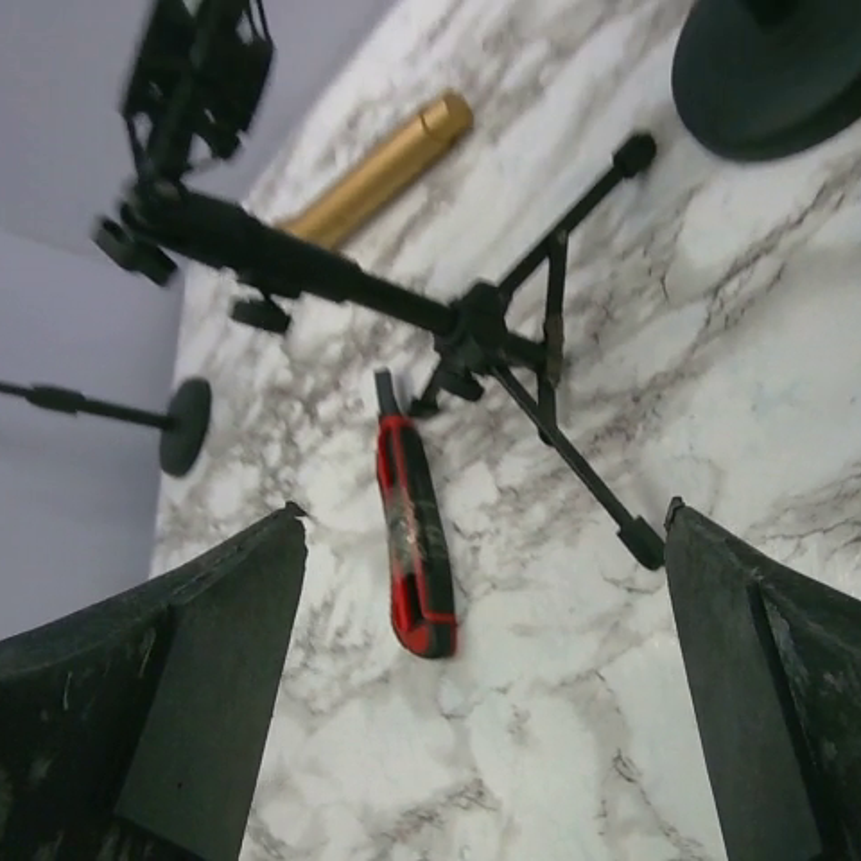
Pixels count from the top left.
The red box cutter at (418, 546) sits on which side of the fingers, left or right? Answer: left
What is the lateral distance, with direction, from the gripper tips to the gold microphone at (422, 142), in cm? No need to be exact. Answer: left by 5 centimetres
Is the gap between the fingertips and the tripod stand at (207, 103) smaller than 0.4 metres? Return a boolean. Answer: true
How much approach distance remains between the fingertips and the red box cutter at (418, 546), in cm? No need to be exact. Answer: 12 centimetres
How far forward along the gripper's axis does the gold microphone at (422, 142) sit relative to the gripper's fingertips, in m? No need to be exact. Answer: 0.36 metres
